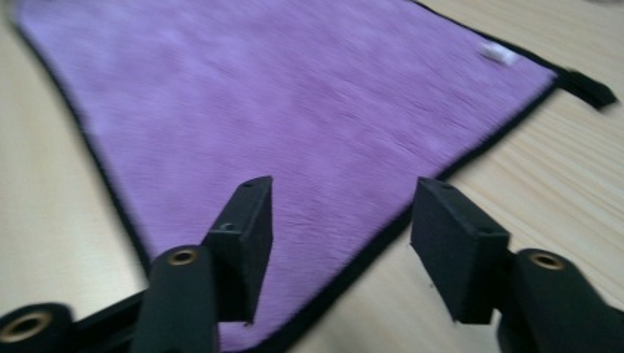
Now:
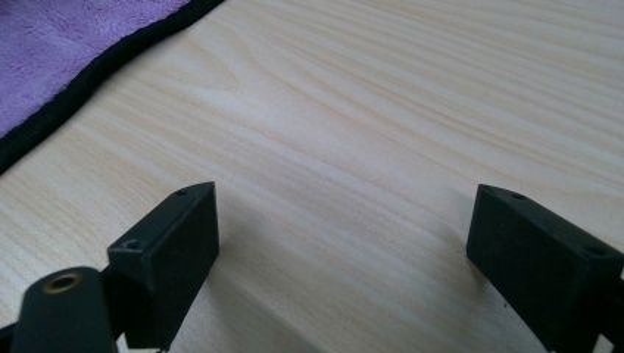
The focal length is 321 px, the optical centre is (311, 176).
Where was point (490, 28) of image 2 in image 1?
out of view
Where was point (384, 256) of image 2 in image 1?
hidden
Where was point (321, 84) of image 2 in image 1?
[512, 163]
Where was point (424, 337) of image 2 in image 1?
out of view
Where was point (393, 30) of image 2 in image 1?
[569, 133]
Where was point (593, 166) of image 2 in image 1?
out of view
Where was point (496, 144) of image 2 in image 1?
out of view
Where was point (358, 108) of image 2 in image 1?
[542, 186]
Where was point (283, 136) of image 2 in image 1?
[485, 193]
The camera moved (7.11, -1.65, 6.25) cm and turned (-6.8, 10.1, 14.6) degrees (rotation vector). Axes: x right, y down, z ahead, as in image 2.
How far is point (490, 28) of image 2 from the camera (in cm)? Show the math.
In image 1: out of view, so can't triangulate
Estimated depth ≈ 15.5 cm
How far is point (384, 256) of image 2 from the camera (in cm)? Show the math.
In image 1: hidden, so can't triangulate
Estimated depth ≈ 10.2 cm
